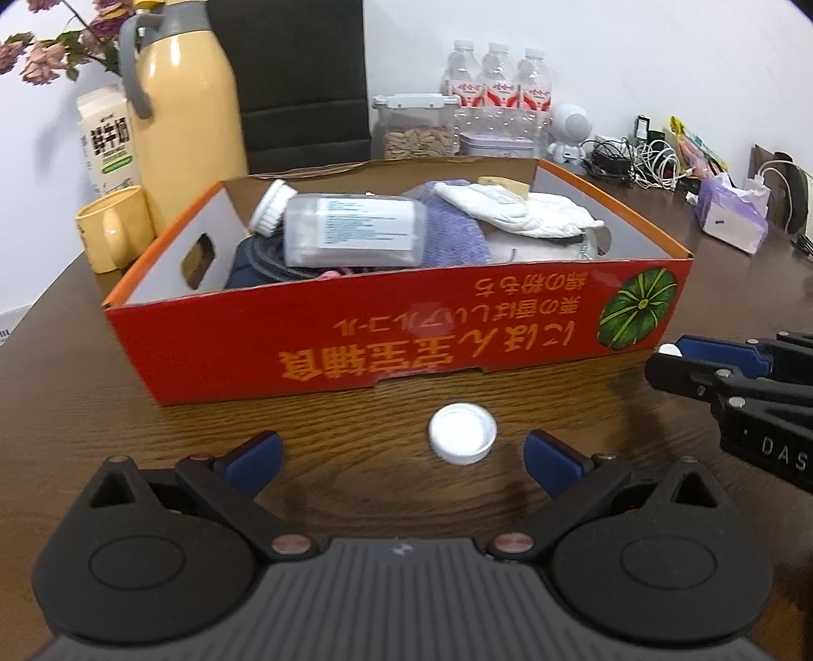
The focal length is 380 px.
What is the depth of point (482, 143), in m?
0.490
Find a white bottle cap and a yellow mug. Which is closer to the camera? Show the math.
White bottle cap: pixel (461, 430), depth ≈ 16.7 cm
Yellow mug: pixel (114, 226), depth ≈ 29.1 cm
Depths: 16.7 < 29.1
Closer: white bottle cap
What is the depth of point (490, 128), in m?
0.546
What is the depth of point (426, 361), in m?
0.190
